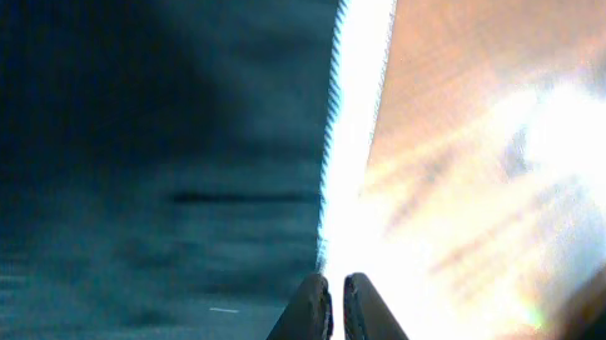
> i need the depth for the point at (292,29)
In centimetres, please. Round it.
The range from the camera to the point at (292,29) is 16cm.
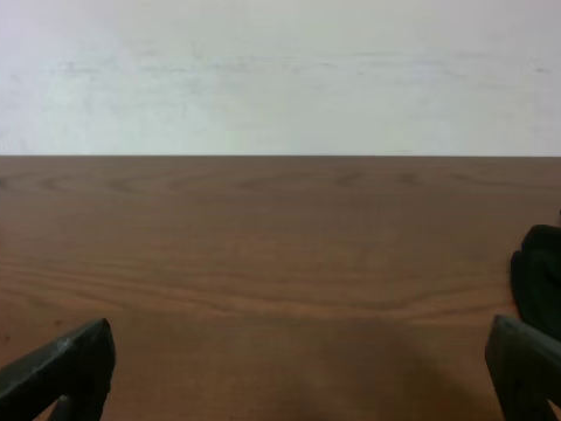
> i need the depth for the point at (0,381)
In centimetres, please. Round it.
The range from the camera to the point at (0,381) is 7cm.
